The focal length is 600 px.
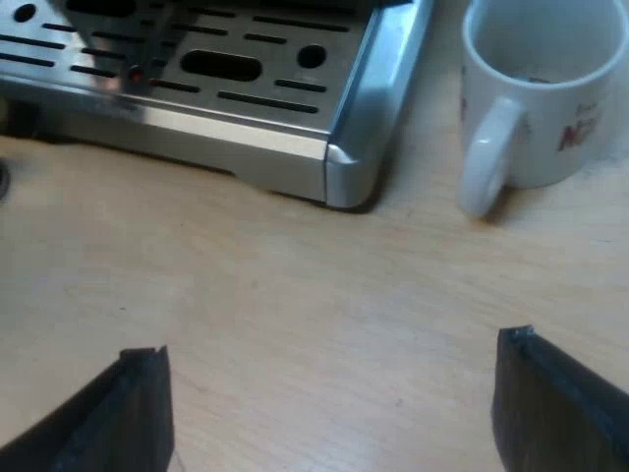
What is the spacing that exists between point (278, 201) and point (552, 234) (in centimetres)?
17.2

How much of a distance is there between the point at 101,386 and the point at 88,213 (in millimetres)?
356

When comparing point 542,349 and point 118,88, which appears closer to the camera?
point 542,349

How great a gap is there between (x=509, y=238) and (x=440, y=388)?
0.330 feet

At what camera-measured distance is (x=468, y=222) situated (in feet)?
1.216

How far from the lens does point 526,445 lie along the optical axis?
0.330 ft

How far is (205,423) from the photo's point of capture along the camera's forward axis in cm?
34.3

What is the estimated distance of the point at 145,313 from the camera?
37.9 cm

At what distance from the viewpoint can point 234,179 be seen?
1.351 ft

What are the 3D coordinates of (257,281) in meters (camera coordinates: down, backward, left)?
(0.022, -0.376, 0.042)

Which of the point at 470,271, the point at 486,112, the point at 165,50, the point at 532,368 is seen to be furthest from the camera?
the point at 165,50

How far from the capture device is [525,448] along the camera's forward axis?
101 millimetres

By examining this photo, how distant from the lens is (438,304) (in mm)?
351

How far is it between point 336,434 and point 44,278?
0.221 m

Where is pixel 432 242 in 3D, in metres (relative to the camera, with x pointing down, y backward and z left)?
(-0.003, -0.369, -0.067)

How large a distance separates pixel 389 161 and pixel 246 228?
0.344ft

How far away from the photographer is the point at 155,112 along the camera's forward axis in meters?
0.378

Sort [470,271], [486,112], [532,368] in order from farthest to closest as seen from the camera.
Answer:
[470,271] > [486,112] > [532,368]

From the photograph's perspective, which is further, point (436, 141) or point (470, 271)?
point (436, 141)

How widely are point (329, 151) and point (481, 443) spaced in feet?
0.585

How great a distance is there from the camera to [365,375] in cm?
34.0

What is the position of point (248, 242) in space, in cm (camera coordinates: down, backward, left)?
(-0.3, -38.9, 4.9)

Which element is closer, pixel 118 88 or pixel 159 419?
pixel 159 419
